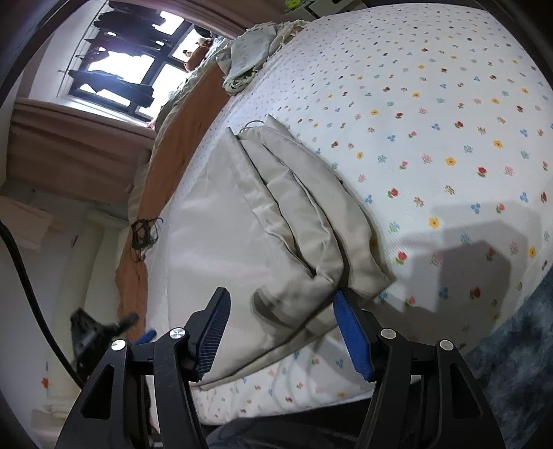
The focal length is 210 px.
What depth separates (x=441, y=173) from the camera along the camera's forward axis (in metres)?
0.098

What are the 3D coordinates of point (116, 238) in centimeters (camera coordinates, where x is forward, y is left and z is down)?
(147.8, 142.9, 0.5)

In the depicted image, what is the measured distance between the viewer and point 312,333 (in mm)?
141

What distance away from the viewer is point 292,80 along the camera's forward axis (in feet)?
0.950

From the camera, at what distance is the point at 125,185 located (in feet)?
4.876

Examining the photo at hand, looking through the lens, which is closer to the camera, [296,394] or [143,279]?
[296,394]

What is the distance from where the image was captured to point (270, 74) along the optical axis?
15.12 inches

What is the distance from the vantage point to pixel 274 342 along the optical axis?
151mm

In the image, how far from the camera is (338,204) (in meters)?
0.140

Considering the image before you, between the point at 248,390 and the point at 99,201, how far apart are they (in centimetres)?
214.1

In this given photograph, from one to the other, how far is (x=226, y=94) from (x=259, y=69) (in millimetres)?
304

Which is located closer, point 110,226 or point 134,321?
point 134,321

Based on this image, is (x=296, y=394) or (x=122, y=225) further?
(x=122, y=225)

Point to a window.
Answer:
(131, 58)

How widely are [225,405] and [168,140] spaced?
3.245ft

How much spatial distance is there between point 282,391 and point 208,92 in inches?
38.71

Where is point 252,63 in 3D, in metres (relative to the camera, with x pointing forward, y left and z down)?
(0.486, 0.083, -0.534)

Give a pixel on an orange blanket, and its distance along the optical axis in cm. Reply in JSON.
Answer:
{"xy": [180, 137], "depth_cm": 79.4}

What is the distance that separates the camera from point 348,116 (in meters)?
0.173
